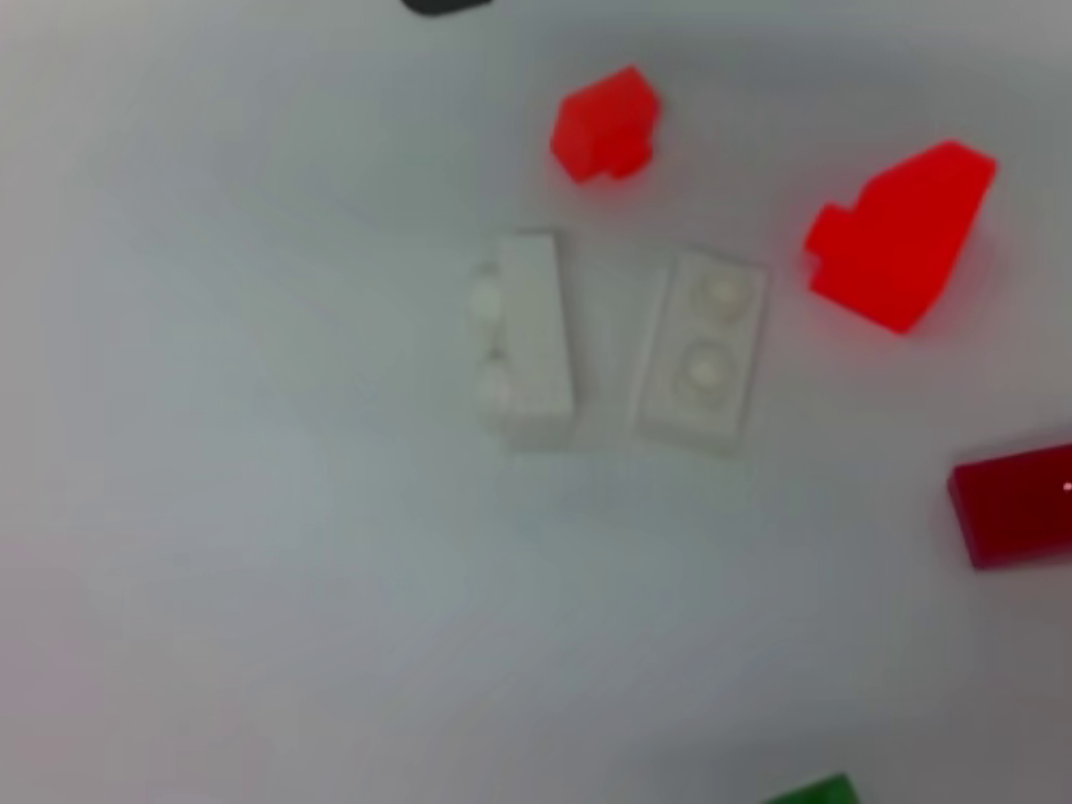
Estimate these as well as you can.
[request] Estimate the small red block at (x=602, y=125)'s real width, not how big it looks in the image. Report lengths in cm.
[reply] 2.0 centimeters
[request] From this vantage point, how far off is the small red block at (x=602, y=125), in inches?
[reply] 8.5 inches
